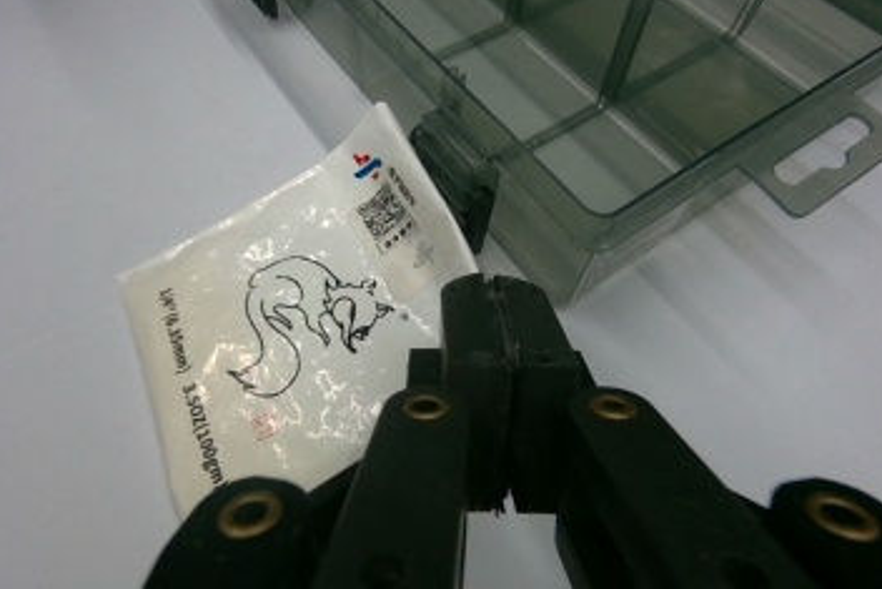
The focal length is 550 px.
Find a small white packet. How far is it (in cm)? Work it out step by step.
Pixel: (281, 309)
Endpoints: (158, 423), (455, 223)
Size in pixels = √((455 − 158)² + (423 − 223)²) = 358 px
True size ≈ 8.3 cm
Depth = focal length × true size ÷ size in pixels = 550 × 8.3 ÷ 358 = 12.8 cm
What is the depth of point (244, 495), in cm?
5.7
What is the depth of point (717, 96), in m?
0.173
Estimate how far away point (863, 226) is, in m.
0.155
